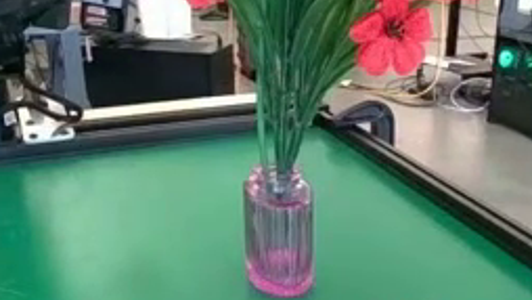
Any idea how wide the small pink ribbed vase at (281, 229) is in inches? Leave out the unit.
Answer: 1.7
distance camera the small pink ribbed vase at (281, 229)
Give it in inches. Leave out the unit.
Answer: 17.1
